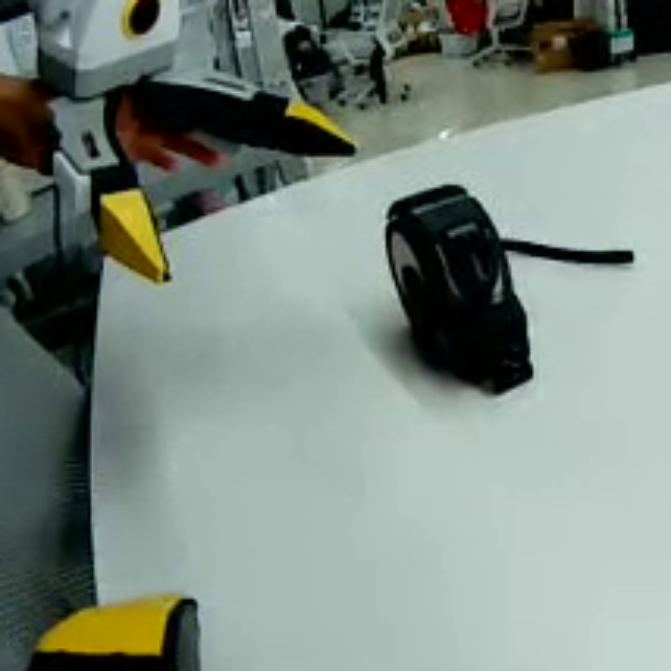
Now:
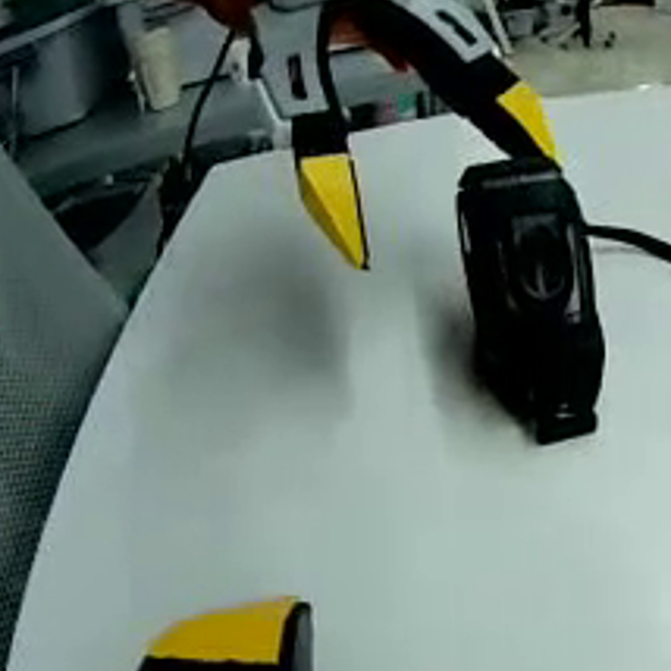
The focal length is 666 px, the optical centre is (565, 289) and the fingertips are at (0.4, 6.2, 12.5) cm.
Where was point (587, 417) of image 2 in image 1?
[527, 367]
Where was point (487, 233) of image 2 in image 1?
[427, 246]
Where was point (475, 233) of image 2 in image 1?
[415, 249]
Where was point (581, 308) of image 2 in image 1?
[503, 290]
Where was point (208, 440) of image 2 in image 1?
[217, 460]
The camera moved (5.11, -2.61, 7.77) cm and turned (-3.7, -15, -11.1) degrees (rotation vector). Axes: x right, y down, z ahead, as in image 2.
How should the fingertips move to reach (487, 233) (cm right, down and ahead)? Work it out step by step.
In image 1: (427, 246)
Lens distortion: small
With the camera's turn undone = (427, 246) rotated by (3.7, 15, 11.1) degrees = (617, 195)
Disparity in x = 617 - 487 = 130 px
Pixels from centre = 617 - 565 = 52 px
Depth = (focal length * move right - pixels from centre * move ahead) / disparity = (666 * 5.11 - 52 * 7.77) / 130 = (3403.26 - 404.04) / 130 = 2999.22 / 130 = 23.1 cm
Right of the camera = (x - centre x) * depth / focal length = (487 - 565) * 23.1 / 666 = -2.7 cm
Down from the camera = (y - centre y) * depth / focal length = (233 - 289) * 23.1 / 666 = -1.9 cm
Offset = (right, down, depth) - fingertips = (-2.7, -1.9, 23.1) - (0.4, 6.2, 12.5) = (-3.1, -8.1, 10.6) cm
Would closing now pinch that exact spot? no
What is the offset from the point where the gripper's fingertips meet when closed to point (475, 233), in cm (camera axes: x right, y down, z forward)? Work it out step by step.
In image 1: (415, 249)
Lens distortion: small
With the camera's turn undone = (415, 249) rotated by (3.7, 15, 11.1) degrees = (605, 196)
Disparity in x = 605 - 475 = 130 px
Pixels from centre = 605 - 565 = 40 px
Depth = (focal length * move right - pixels from centre * move ahead) / disparity = (666 * 5.11 - 40 * 7.77) / 130 = (3403.26 - 310.8) / 130 = 3092.46 / 130 = 23.8 cm
Right of the camera = (x - centre x) * depth / focal length = (475 - 565) * 23.8 / 666 = -3.2 cm
Down from the camera = (y - centre y) * depth / focal length = (233 - 289) * 23.8 / 666 = -2.0 cm
Offset = (right, down, depth) - fingertips = (-3.2, -2.0, 23.8) - (0.4, 6.2, 12.5) = (-3.6, -8.2, 11.3) cm
Would closing now pinch that exact spot? no
